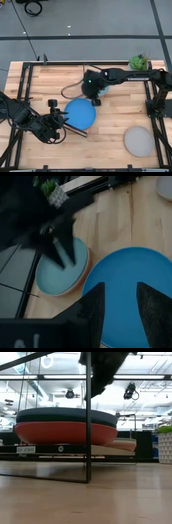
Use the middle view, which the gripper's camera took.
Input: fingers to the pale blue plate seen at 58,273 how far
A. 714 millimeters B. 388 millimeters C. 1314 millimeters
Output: B
